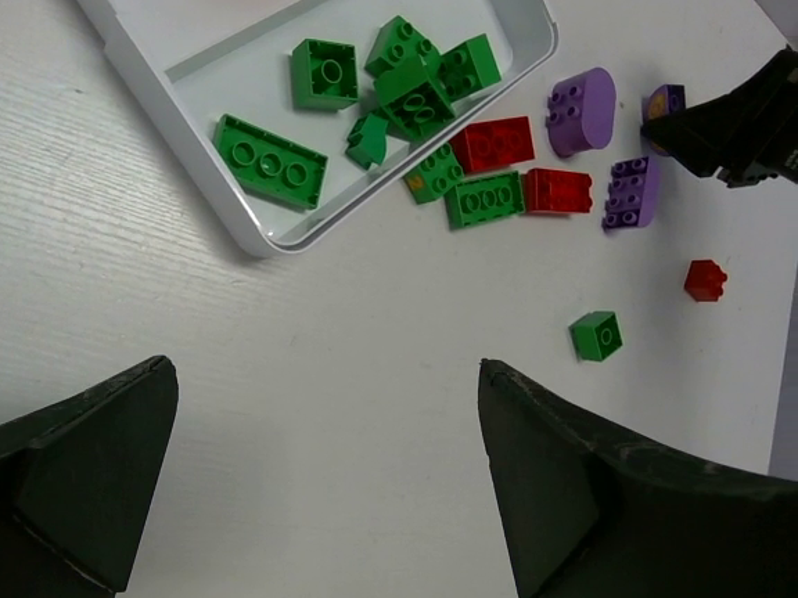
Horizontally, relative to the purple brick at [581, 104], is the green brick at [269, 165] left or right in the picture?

left

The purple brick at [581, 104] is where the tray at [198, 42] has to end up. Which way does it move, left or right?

right

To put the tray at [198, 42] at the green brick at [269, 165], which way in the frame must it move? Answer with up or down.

down

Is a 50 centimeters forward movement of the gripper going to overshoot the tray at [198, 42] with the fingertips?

Yes

